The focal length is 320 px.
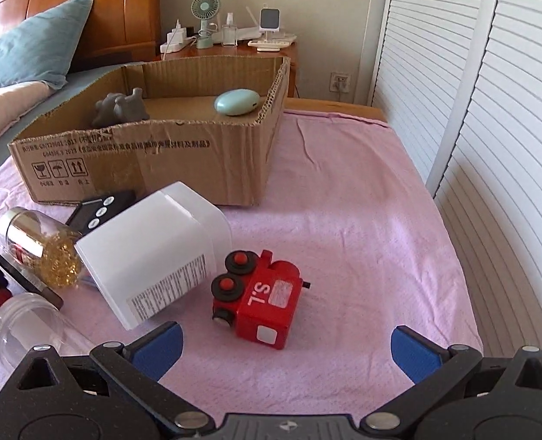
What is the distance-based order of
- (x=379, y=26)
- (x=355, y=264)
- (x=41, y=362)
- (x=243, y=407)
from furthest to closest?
(x=379, y=26) > (x=355, y=264) > (x=243, y=407) > (x=41, y=362)

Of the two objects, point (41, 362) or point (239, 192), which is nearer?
point (41, 362)

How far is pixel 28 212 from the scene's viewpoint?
0.684 feet

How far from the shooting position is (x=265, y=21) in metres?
0.94

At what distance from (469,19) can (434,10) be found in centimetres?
20.7

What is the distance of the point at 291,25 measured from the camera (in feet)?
3.67

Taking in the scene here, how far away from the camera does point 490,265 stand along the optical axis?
418mm

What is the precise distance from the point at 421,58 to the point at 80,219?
880 millimetres

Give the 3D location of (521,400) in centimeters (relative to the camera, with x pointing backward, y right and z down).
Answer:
(-4.6, 5.4, 3.8)

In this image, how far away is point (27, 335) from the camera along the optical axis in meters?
0.12

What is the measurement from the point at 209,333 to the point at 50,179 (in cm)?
21.9

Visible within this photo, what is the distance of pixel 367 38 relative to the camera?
3.678ft

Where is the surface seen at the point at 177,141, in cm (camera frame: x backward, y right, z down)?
(-22.7, -6.9, -5.9)

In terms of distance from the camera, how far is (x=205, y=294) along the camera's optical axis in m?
0.21

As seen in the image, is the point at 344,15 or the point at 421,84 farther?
the point at 344,15

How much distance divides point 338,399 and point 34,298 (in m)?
0.18

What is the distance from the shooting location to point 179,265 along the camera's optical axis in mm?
171

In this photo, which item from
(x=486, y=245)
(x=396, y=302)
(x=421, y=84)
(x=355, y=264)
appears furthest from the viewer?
(x=421, y=84)

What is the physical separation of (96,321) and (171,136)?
0.14 m

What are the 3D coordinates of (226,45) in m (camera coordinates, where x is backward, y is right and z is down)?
(-1.042, -0.165, -0.632)

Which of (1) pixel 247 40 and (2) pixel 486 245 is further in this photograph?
(1) pixel 247 40

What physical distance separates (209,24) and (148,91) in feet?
2.43

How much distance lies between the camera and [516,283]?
0.35m
